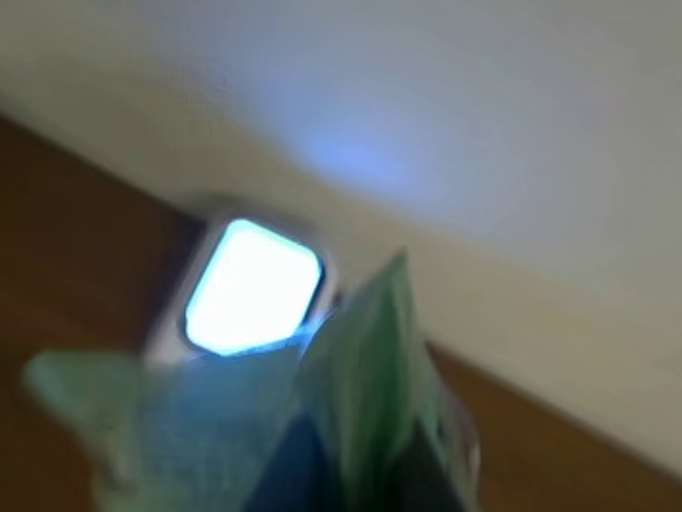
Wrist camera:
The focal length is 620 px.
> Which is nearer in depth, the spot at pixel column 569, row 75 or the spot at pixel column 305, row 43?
The spot at pixel column 569, row 75
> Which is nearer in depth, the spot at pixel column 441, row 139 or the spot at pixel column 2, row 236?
The spot at pixel column 441, row 139
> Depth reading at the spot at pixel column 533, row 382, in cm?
45 cm
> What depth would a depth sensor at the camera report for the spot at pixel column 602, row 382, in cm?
42 cm
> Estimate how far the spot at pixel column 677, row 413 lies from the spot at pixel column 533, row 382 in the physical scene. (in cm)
9 cm
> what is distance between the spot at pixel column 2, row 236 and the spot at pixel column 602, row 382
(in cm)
43 cm
